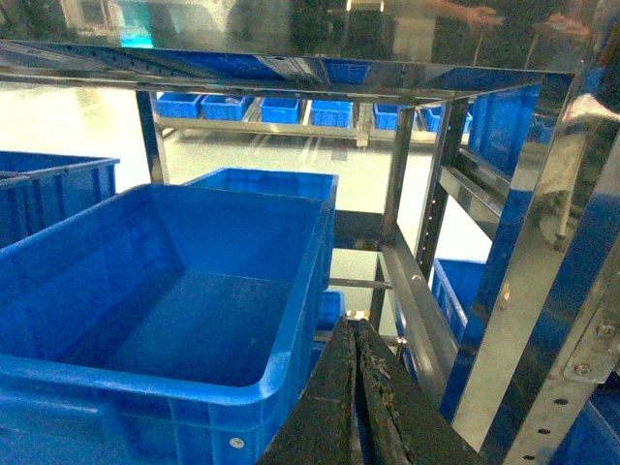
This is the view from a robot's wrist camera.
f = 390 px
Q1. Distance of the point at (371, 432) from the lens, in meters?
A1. That's 0.080 meters.

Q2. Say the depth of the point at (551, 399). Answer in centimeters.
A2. Roughly 38.0 centimeters from the viewpoint.

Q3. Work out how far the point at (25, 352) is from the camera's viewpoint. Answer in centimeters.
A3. Maybe 43.7 centimeters.

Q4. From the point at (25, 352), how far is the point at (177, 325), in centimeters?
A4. It comes to 18.6 centimeters.

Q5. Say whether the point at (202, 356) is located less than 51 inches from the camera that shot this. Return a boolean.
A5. True

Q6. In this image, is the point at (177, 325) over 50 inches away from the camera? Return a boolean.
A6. False

